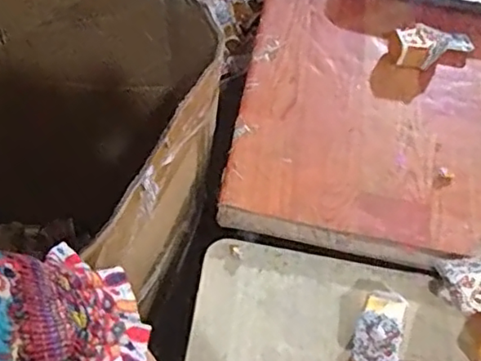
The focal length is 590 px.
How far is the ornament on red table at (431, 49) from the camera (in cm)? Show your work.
Endpoints: (393, 35), (473, 51)
Actual size ~ 13.0 cm
Size in the image = sqrt((473 - 393)**2 + (51 - 35)**2) = 82 px
Depth = focal length * actual size / size in the image = 590 * 13.0 / 82 = 93.5 cm
